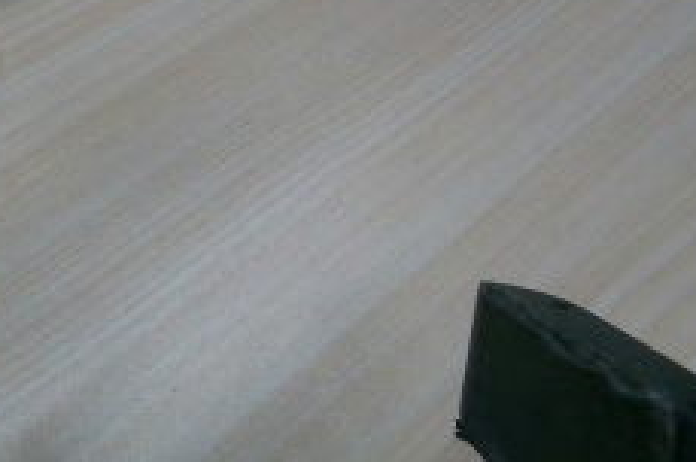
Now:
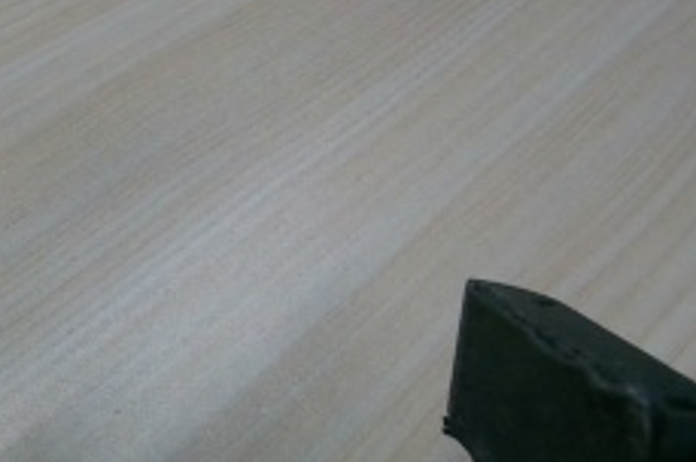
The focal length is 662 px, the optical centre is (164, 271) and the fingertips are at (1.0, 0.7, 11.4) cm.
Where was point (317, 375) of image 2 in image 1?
[352, 378]
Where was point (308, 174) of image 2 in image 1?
[366, 156]
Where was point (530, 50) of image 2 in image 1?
[599, 30]
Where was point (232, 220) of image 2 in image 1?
[289, 201]
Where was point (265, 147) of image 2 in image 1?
[323, 129]
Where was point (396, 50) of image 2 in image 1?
[458, 31]
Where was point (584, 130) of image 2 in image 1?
[656, 113]
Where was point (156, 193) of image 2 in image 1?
[212, 174]
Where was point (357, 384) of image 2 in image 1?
[394, 388]
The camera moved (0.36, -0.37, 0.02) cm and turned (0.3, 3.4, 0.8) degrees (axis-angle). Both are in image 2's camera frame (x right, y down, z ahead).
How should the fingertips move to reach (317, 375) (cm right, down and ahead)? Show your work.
Same point in image 1: (352, 378)
Lens distortion: small
Corrected for the turn = (352, 378) rotated by (-0.3, -3.4, -0.8) degrees = (312, 378)
Disparity in x = 312 - 317 = -5 px, too small to triangulate
Depth by eye: about 13.4 cm
Right of the camera = (x - centre x) * depth / focal length = (317 - 164) * 13.4 / 662 = 3.1 cm
Down from the camera = (y - centre y) * depth / focal length = (375 - 271) * 13.4 / 662 = 2.1 cm
Offset = (right, down, depth) - fingertips = (3.1, 2.1, 13.4) - (1.0, 0.7, 11.4) = (2.1, 1.4, 2.0) cm
Between the fingers? no
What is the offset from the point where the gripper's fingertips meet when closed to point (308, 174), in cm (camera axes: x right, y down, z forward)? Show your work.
Same point in image 1: (366, 156)
Lens distortion: small
Corrected for the turn = (366, 156) rotated by (-0.3, -3.4, -0.8) degrees = (322, 159)
Disparity in y = 159 - 174 = -15 px
Pixels from centre = 159 - 271 = -112 px
Depth = (focal length * move down - pixels from centre * move ahead) / disparity = (662 * (-0.37) - (-112) * 0.02) / (-15) = (-244.94 - (-2.24)) / (-15) = -242.7 / (-15) = 16.2 cm
Right of the camera = (x - centre x) * depth / focal length = (308 - 164) * 16.2 / 662 = 3.5 cm
Down from the camera = (y - centre y) * depth / focal length = (174 - 271) * 16.2 / 662 = -2.4 cm
Offset = (right, down, depth) - fingertips = (3.5, -2.4, 16.2) - (1.0, 0.7, 11.4) = (2.5, -3.1, 4.8) cm
Between the fingers? no
